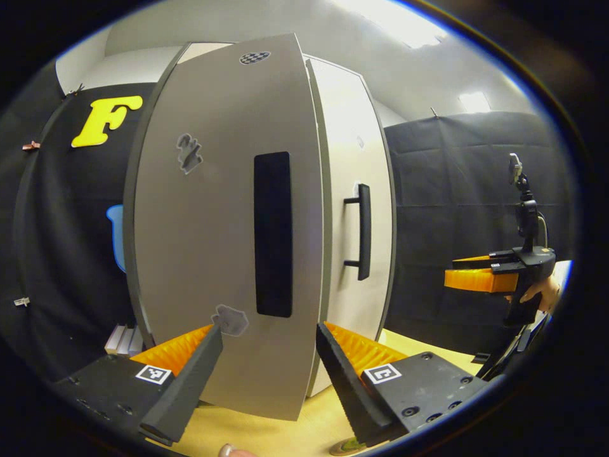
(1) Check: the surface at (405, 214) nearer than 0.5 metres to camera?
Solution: No.
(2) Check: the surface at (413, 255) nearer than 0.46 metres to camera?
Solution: No.
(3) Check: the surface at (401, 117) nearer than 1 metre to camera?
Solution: No.
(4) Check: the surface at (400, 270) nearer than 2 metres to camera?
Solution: Yes.
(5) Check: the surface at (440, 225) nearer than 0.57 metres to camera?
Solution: No.
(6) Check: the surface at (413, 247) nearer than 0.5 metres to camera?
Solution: No.
